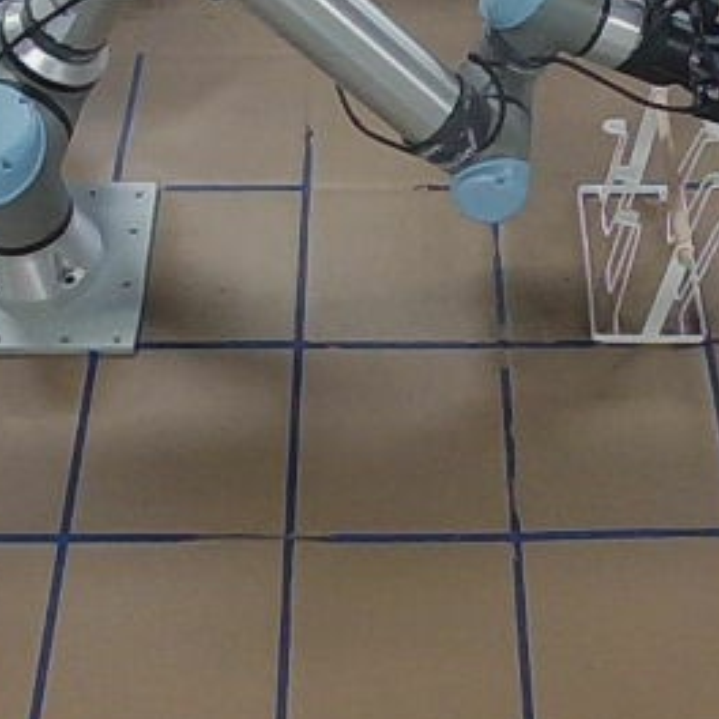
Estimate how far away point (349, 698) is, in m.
0.980
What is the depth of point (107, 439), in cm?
112.1
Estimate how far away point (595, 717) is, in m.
0.968
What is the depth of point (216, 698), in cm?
97.9
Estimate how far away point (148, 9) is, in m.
1.467
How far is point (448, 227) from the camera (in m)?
1.265
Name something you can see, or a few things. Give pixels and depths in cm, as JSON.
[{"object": "white wire cup rack", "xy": [644, 287], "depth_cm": 120.7}]
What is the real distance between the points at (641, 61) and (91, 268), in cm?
66.5
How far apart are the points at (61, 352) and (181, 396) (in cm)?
15.8
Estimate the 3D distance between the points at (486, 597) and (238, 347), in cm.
41.2
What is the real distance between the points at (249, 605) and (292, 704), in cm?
10.9
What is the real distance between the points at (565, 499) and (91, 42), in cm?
69.8
